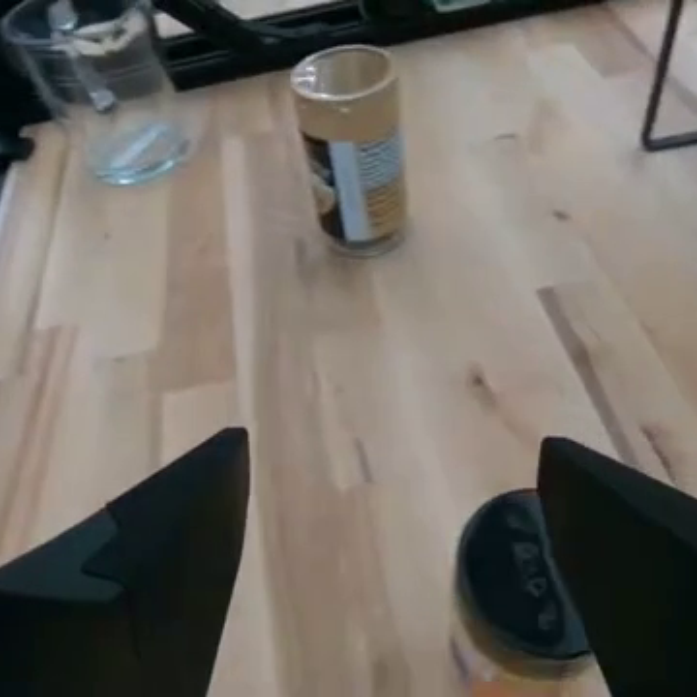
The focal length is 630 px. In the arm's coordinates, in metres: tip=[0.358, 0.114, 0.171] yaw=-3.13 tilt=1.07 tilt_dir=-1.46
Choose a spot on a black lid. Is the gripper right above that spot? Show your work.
Black lid: at (521, 564)
Going straight down, the gripper lands at: (449, 694)
Gap right in the picture ≈ 0.024 m
Gap up in the picture ≈ 0.008 m
Picture right, in the arm's axes = (cos(yaw), sin(yaw)) = (cos(-3.13), sin(-3.13)) = (-1.000, -0.012)
Picture up, in the arm's axes = (-sin(yaw), cos(yaw)) = (0.012, -1.000)
Move = gap right × picture right + gap up × picture up = 0.024 × (-1.000, -0.012) + 0.008 × (0.012, -1.000) = (-0.024, -0.008) m
Goal = tip + move = (0.358, 0.114) + (-0.024, -0.008) = (0.334, 0.106) m
Length of the move = √((-0.024)² + (-0.008)²) = 0.025 m
Lined up (within 0.02 m)? 0.025 ≥ 0.02, so no
